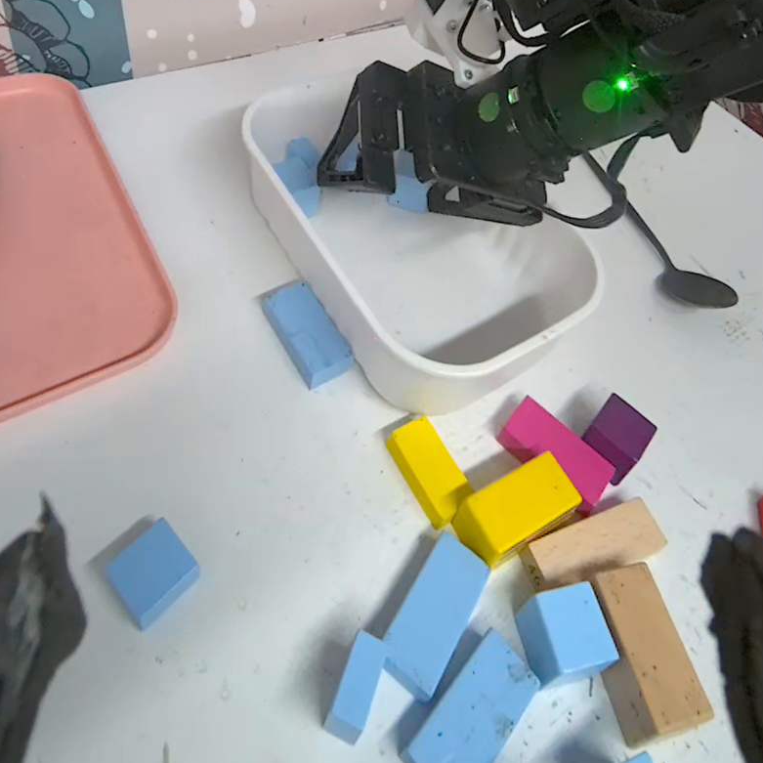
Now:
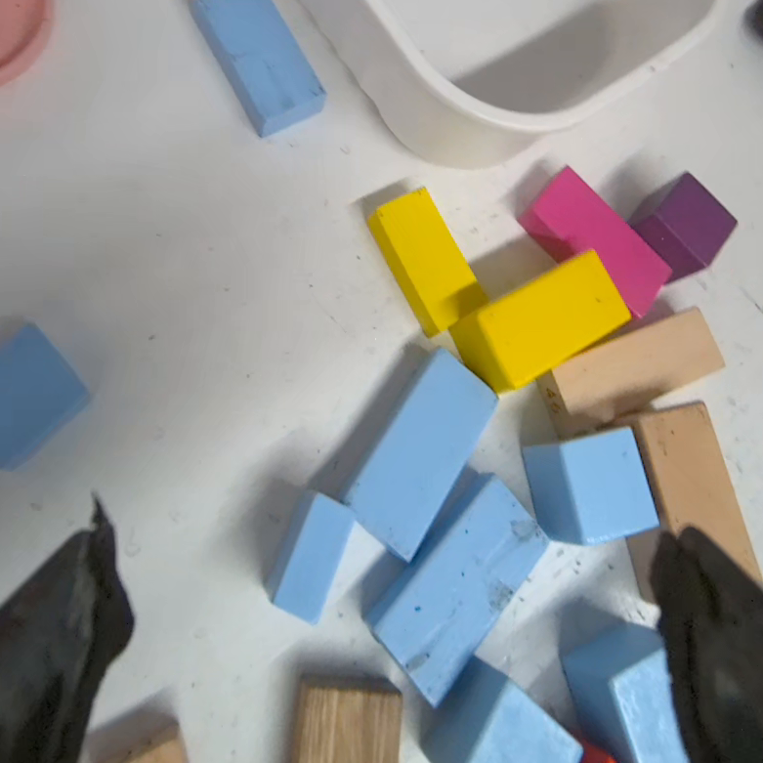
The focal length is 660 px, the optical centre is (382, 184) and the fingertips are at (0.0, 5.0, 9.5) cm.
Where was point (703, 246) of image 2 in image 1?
[633, 447]
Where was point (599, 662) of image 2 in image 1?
out of view
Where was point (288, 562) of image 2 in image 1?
[337, 692]
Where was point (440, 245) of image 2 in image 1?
[440, 458]
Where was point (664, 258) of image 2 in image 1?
[608, 460]
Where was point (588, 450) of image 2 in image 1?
[557, 598]
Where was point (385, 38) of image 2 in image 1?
[368, 327]
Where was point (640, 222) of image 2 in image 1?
[587, 434]
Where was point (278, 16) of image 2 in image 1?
[321, 305]
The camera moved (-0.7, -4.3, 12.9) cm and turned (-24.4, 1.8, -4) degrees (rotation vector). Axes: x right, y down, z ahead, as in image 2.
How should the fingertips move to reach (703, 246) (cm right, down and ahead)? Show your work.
Match in image 1: (633, 447)
Lens distortion: small
With the camera's turn undone = (633, 447) rotated by (24.4, -1.8, 4) degrees = (584, 167)
Parallax in x = 584 − 703 = -119 px
Pixels from centre = 584 − 382 = 202 px
Depth = (focal length × move right − pixels from centre × move ahead) / parallax = (660 × (-0.7) − 202 × 12.9) / (-119) = (-462 − 2605.8) / (-119) = -3067.8 / (-119) = 25.8 cm
Right of the camera = (x − centre x) × depth / focal length = (703 − 382) × 25.8 / 660 = 12.5 cm
Down from the camera = (y − centre y) × depth / focal length = (246 − 184) × 25.8 / 660 = 2.4 cm
Offset = (right, down, depth) − fingertips = (12.5, 2.4, 25.8) − (0.0, 5.0, 9.5) = (12.5, -2.6, 16.3) cm
If I closed now, would that point be between the fingertips? no
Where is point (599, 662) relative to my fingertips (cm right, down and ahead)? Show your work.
Match in image 1: out of view, so can't triangulate
Depth ≈ 21.1 cm
Right of the camera ≈ 7.0 cm
Down from the camera ≈ 14.4 cm
Offset = (right, down, depth) − fingertips = (7.0, 14.4, 21.1) − (0.0, 5.0, 9.5) = (7.0, 9.4, 11.6) cm
If I closed now, would that point be between the fingertips? no
